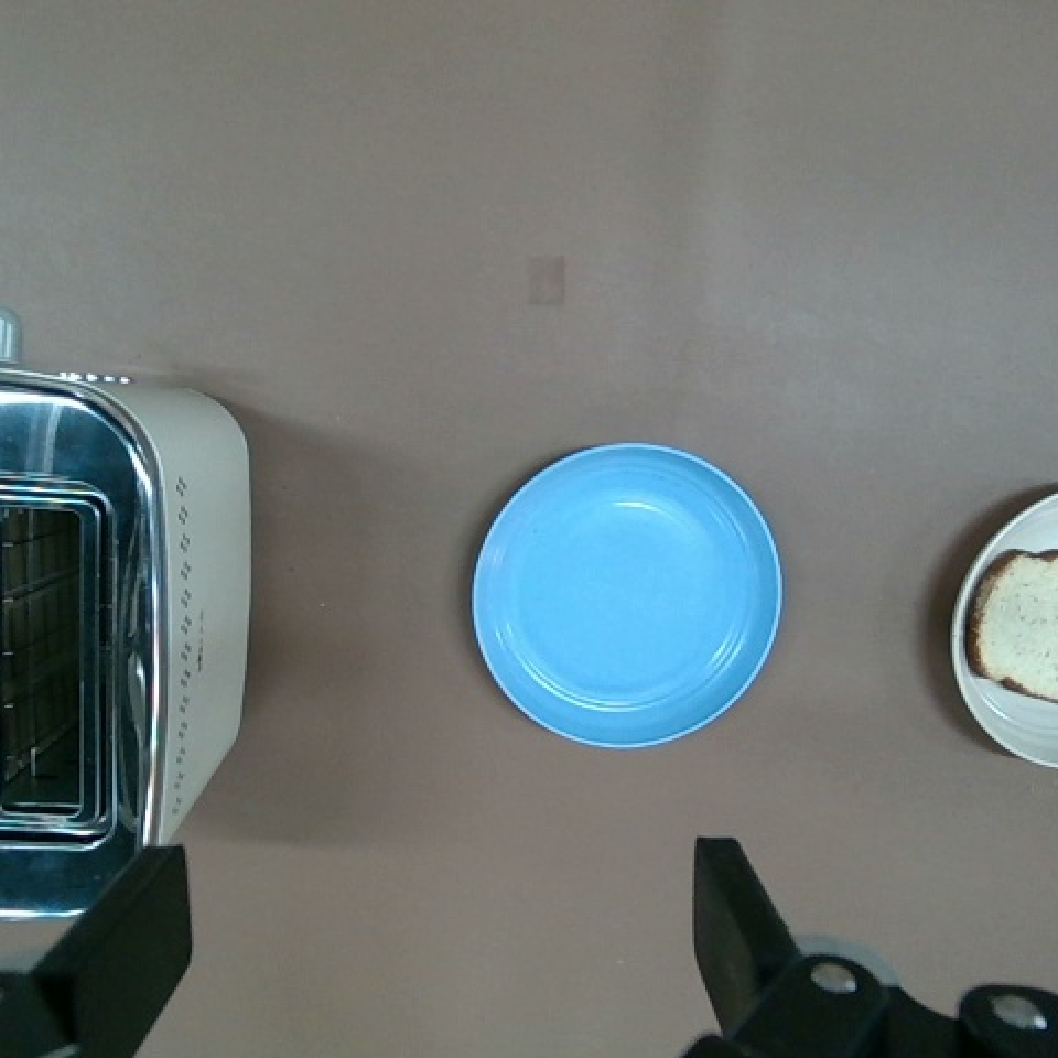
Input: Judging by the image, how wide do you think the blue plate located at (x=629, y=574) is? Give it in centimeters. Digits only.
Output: 19.8
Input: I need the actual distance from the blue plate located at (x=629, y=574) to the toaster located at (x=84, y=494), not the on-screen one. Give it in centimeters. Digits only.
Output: 32.9
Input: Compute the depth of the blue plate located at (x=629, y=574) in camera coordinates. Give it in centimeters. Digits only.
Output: 55.6
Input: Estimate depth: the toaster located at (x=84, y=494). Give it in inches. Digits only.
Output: 14.1
